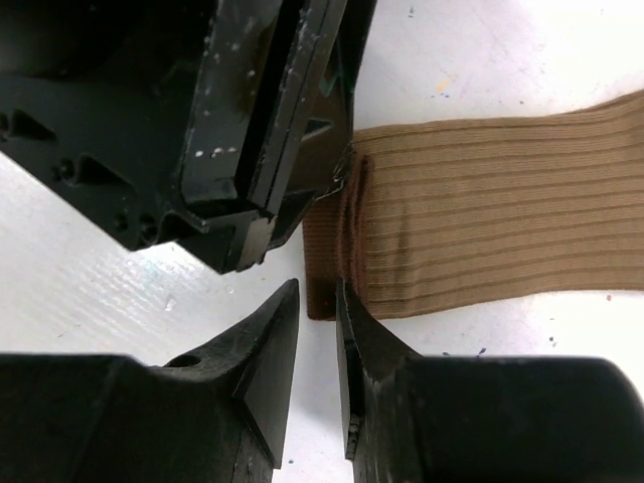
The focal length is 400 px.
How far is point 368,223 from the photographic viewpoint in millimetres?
159

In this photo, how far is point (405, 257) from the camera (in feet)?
0.53

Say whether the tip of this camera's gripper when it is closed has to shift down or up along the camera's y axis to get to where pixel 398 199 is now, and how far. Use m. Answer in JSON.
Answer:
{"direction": "up", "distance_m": 0.034}

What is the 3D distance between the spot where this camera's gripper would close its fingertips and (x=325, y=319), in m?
0.02

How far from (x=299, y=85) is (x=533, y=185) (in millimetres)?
139

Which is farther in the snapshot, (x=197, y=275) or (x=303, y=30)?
(x=197, y=275)

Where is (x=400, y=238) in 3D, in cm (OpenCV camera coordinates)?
(2.9, 0.0, 16.0)

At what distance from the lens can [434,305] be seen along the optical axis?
0.540ft

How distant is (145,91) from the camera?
5.0 centimetres

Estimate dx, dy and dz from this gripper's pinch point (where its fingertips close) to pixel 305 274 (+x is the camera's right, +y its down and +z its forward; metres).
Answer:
(-0.005, -0.004, 0.013)

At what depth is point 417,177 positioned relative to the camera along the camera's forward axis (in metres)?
0.16

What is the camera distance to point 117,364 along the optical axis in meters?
0.03

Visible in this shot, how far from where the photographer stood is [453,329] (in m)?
0.17

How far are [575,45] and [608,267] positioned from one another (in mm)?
94

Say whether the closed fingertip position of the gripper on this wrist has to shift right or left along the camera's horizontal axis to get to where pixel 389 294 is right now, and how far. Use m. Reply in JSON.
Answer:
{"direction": "right", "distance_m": 0.030}

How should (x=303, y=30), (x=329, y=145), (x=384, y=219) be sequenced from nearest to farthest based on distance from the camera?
(x=303, y=30) < (x=329, y=145) < (x=384, y=219)

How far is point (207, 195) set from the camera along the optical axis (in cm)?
5.8

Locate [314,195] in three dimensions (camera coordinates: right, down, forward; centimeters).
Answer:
(-0.5, -1.4, 12.3)

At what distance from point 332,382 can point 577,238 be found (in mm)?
122

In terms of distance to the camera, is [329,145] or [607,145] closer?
[329,145]

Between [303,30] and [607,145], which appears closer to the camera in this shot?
[303,30]

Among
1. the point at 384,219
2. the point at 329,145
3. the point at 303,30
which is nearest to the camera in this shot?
the point at 303,30

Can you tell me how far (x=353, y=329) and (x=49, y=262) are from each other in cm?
13.6

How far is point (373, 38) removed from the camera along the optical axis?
0.513 ft

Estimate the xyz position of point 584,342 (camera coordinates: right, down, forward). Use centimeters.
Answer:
(11.6, 4.7, 17.8)

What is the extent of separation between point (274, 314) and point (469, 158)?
0.345 ft

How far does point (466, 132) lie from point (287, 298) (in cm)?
10.1
